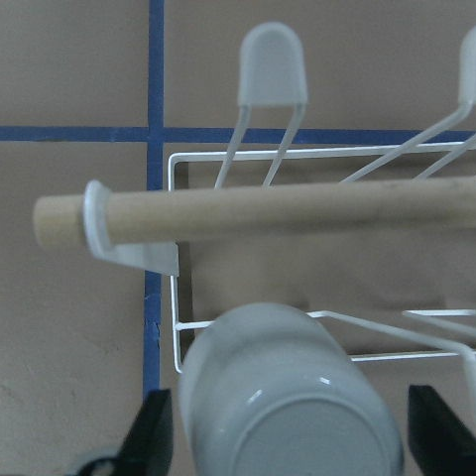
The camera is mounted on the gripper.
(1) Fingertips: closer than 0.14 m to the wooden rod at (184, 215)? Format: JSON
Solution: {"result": true}
